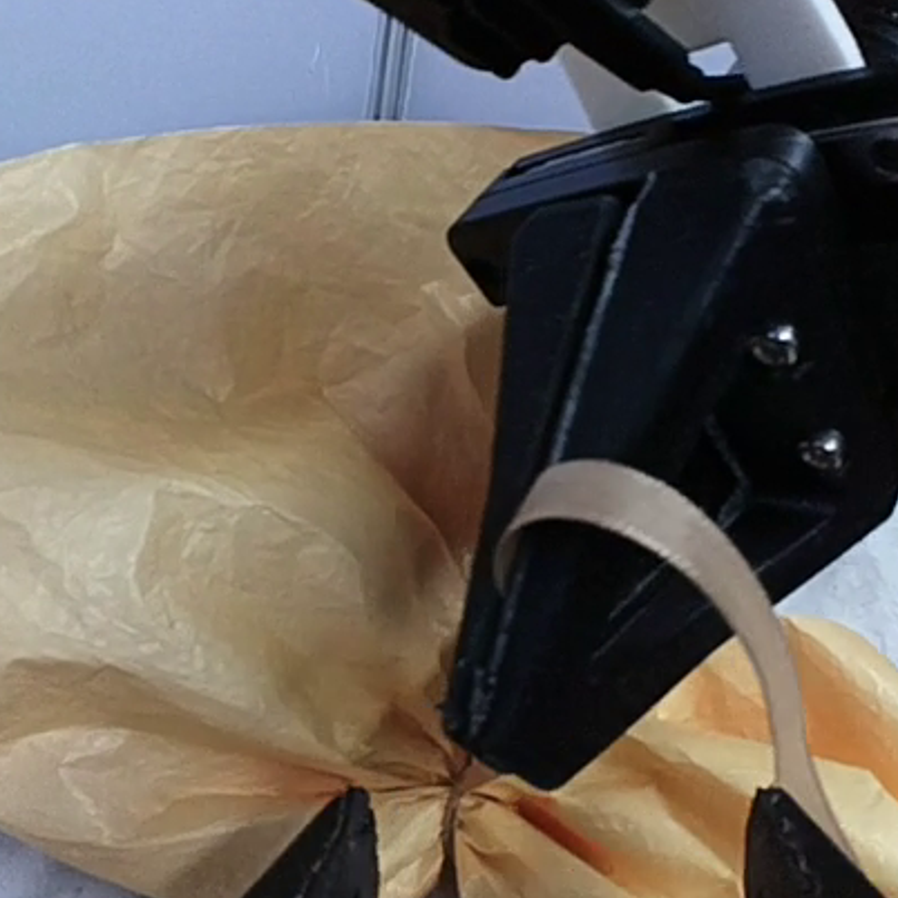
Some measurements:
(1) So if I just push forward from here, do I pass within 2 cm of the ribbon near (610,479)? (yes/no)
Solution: No.
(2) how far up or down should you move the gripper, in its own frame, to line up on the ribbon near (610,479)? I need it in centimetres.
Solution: 5 up
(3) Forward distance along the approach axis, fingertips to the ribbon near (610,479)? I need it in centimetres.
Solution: 1
